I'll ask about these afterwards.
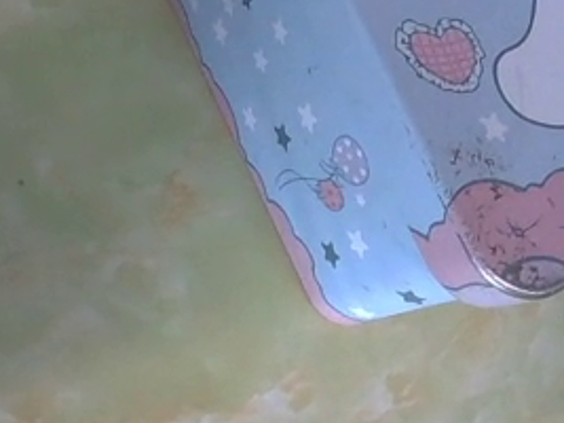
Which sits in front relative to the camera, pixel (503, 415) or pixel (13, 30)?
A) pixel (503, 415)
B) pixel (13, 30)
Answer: B
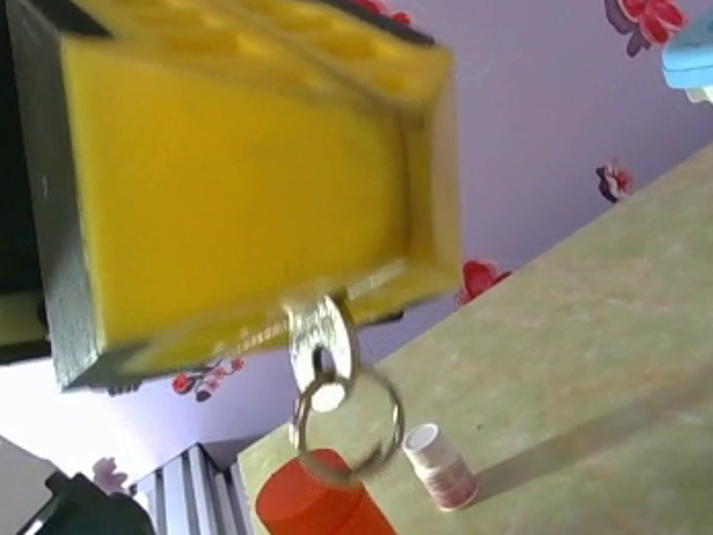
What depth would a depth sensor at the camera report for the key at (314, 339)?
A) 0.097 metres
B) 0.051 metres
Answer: A
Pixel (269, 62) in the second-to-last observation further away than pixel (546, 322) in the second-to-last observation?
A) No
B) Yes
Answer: A
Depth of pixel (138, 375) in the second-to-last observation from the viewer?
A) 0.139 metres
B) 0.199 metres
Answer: B
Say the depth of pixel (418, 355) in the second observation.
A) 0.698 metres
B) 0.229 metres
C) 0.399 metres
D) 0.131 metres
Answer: A
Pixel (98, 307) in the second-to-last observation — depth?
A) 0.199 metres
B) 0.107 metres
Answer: A
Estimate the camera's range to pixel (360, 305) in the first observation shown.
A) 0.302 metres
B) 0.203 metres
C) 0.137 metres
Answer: B
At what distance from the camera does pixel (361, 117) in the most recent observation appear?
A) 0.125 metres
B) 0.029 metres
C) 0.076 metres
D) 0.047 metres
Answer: C
